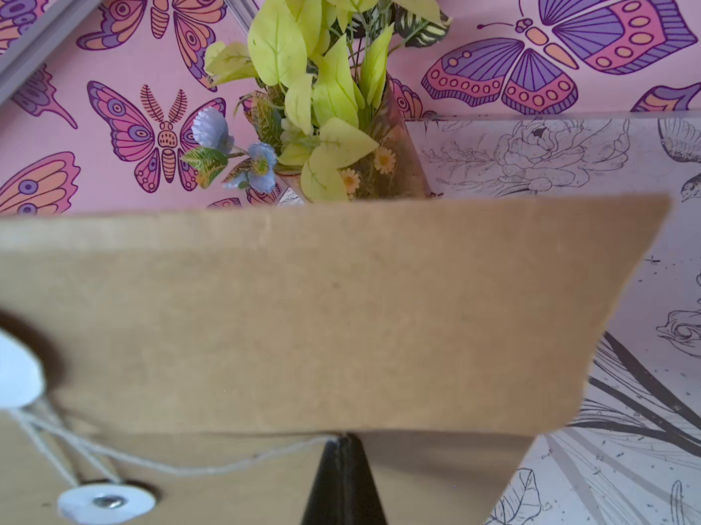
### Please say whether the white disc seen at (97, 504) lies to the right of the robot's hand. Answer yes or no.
No.

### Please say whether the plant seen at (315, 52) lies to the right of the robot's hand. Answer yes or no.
No.

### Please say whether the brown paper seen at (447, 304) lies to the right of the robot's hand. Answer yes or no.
Yes.

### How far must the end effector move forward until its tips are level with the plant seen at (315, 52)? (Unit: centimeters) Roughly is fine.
32 centimeters.

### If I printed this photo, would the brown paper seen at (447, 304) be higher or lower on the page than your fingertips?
Higher.

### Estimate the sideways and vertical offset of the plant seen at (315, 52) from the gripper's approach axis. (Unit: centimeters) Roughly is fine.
Left by 3 centimeters; up by 12 centimeters.

